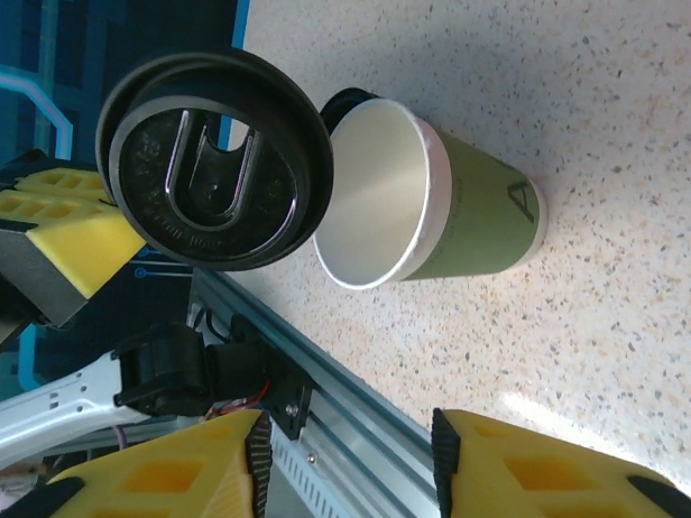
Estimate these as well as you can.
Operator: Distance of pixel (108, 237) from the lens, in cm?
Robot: 17.1
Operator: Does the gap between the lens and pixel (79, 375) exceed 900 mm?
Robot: nope
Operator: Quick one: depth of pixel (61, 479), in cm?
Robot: 6.2
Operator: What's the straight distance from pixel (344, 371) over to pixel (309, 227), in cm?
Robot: 24.5
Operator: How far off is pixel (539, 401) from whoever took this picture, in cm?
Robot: 24.0
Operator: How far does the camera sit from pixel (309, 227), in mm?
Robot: 172
